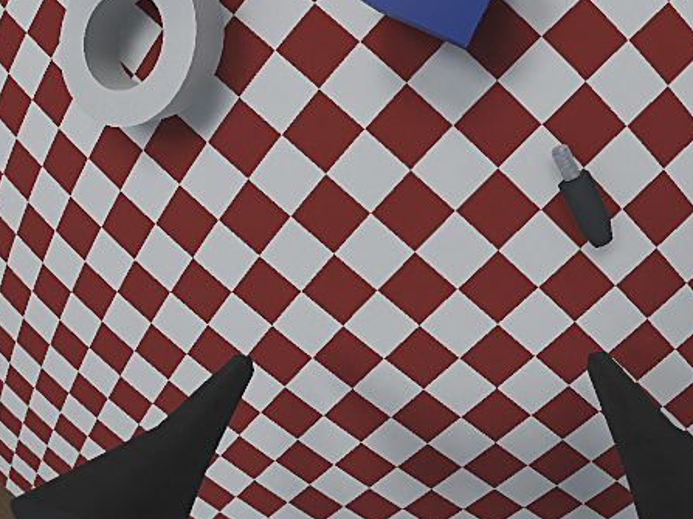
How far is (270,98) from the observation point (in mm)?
158

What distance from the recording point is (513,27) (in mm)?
135

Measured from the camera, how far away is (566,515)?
19.7 centimetres

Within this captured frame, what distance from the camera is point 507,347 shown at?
0.564 feet

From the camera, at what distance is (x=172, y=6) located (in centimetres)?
13.5

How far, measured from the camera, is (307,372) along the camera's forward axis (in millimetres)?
193

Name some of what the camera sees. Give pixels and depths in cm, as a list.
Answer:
- plug [583,199]: 13.8 cm

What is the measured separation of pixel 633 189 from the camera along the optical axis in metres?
0.143

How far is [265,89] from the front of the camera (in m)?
0.157
